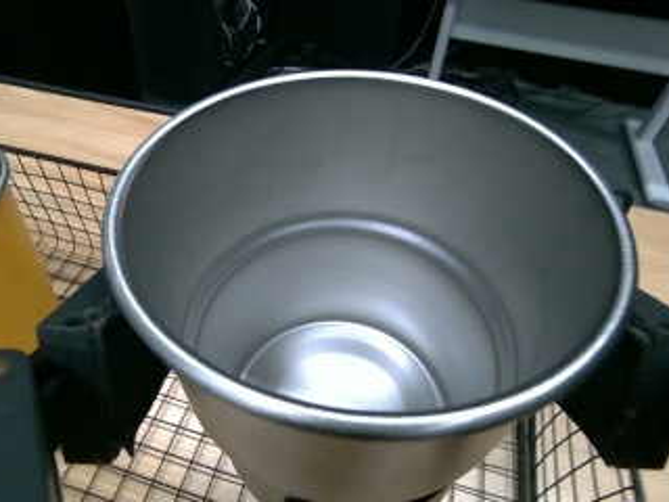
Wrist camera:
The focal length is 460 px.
Say the depth of the point at column 208, row 47. (Unit: centimeters)
Answer: In this image, the depth of the point at column 208, row 47 is roughly 132.4 centimeters.
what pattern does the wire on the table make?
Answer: It's a grid of thin dark wires, like a mesh basket.
am i right that the cup @ column 368, row 304 is further from camera than the point at column 647, row 97
(yes/no)
Answer: No
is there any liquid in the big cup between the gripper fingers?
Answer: No, it's empty.
Straight-line distance, the point at column 611, row 51 to the cup @ column 368, row 304 (centimeters)?
Answer: A string stretched from the point at column 611, row 51 to the cup @ column 368, row 304 would measure 173.3 centimeters.
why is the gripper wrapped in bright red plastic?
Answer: It isn't red, the gripper parts in view are black.
